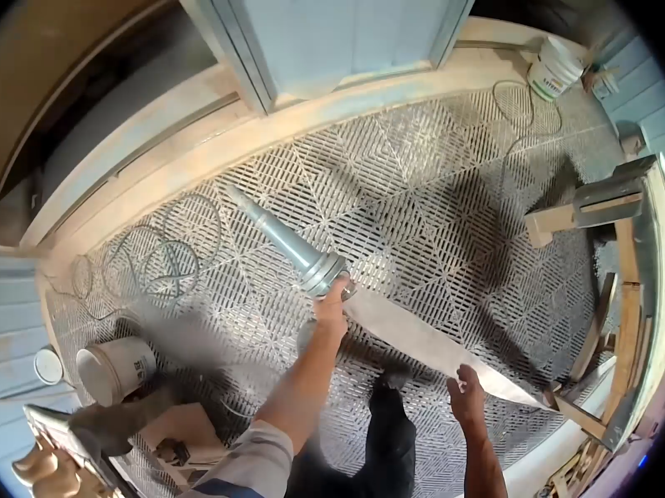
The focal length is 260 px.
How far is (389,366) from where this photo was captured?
0.99 meters

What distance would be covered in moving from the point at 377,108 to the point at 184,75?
83.9cm

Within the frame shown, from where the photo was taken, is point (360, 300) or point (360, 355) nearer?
point (360, 300)

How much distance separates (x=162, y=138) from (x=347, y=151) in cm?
87.5

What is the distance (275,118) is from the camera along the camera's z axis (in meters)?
1.03

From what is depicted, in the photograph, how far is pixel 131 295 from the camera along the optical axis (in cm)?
100.0

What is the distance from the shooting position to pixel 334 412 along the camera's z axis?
969 millimetres

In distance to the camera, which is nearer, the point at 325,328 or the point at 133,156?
the point at 325,328

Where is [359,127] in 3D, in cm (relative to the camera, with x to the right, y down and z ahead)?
(12.8, -54.6, 105.2)

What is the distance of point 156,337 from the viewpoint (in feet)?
3.31

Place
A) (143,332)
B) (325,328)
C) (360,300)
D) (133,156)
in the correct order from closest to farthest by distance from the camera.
(325,328), (360,300), (133,156), (143,332)

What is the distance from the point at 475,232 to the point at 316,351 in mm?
951

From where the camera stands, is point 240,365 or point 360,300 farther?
point 240,365

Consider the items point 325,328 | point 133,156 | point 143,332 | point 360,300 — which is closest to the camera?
point 325,328

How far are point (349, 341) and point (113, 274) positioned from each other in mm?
1285

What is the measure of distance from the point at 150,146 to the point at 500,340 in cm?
194.4

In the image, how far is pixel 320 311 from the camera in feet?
1.57

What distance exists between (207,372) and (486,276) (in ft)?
4.49

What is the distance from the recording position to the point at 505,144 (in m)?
1.04

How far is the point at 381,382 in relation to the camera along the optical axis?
0.93 m

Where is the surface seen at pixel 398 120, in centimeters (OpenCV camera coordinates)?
(31.5, -59.4, 104.8)

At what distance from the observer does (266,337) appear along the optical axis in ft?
3.34

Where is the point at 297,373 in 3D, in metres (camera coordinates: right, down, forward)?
(-0.049, 0.186, 0.344)
